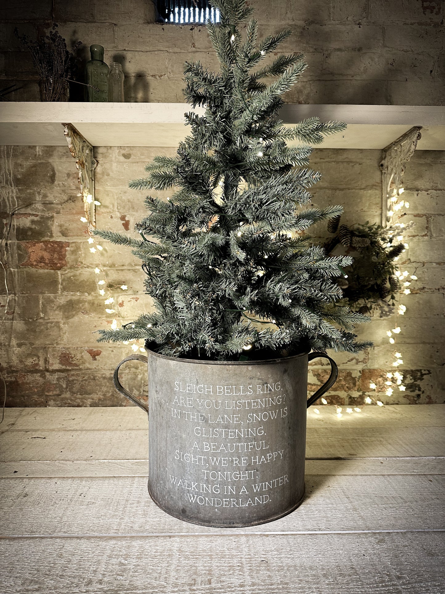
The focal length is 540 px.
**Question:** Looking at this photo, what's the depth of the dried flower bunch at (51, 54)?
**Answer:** Approx. 111.8 cm.

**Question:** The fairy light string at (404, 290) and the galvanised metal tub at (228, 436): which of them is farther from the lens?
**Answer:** The fairy light string.

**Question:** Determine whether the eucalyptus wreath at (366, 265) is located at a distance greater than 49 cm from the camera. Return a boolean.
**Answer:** True

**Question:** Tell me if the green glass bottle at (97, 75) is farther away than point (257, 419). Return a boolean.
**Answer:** True

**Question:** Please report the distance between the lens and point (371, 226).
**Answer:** Approx. 123.1 cm.

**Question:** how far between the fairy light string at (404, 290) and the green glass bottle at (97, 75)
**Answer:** Approx. 84.7 cm.

